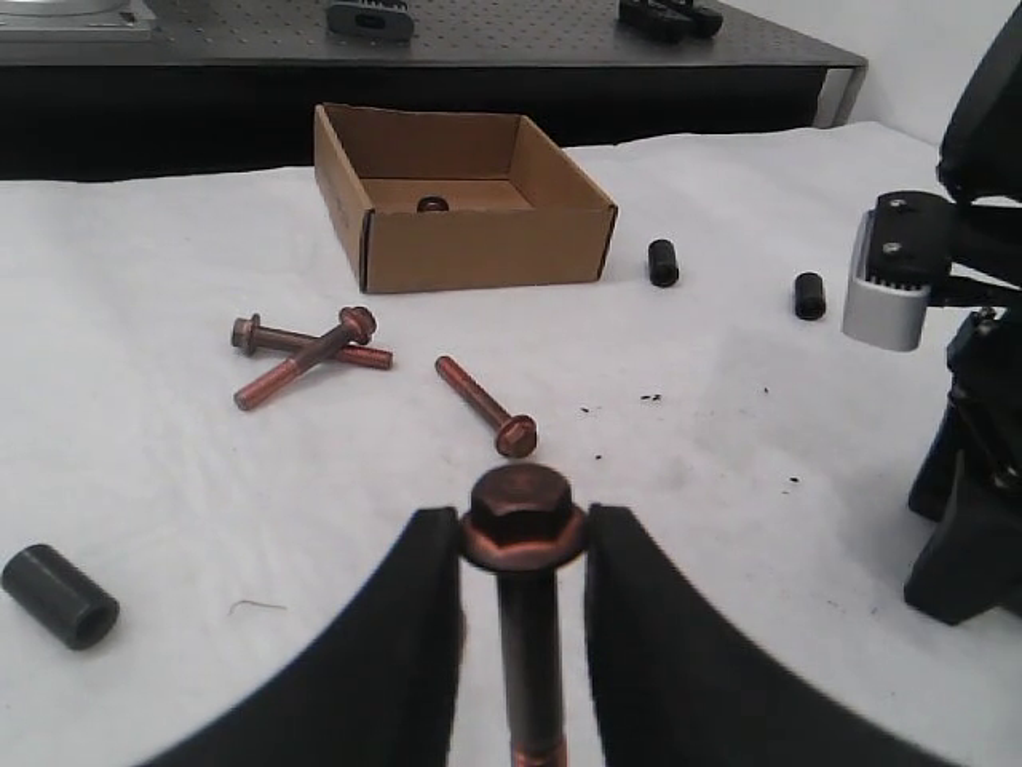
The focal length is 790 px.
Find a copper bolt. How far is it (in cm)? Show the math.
Location: (356, 328)
Edge pixels: (247, 410), (370, 313)
Span in the image = sqrt((370 - 247)**2 + (410 - 313)**2) = 157 px
Actual span ~ 7.0 cm
Distance from the camera = focal length * actual span / span in the image = 790 * 7.0 / 157 = 35.2 cm
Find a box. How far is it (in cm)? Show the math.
Location: (527, 222)
Edge pixels: (324, 198), (609, 198)
Span in the image = 609 - 324 = 285 px
Actual span ~ 17.1 cm
Distance from the camera = focal length * actual span / span in the image = 790 * 17.1 / 285 = 47.4 cm
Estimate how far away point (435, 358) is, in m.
0.386
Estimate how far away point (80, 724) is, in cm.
22.1
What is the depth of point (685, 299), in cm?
47.7
